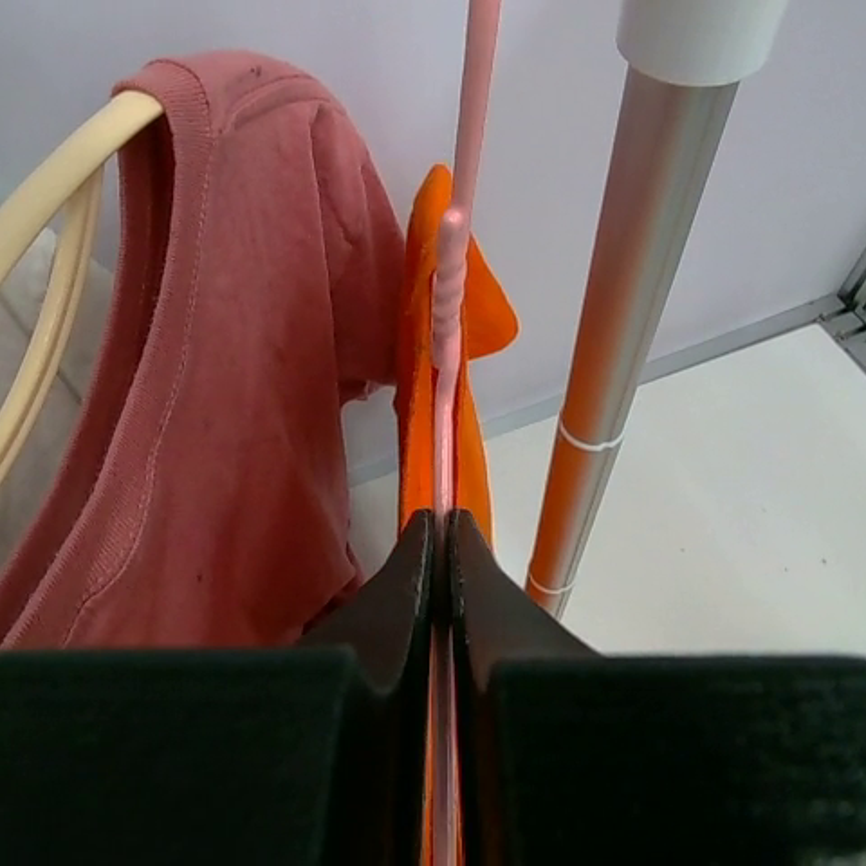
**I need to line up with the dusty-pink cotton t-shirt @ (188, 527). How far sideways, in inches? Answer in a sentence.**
The arm's lateral step to align the jaws with the dusty-pink cotton t-shirt @ (188, 527) is 3.4 inches to the left.

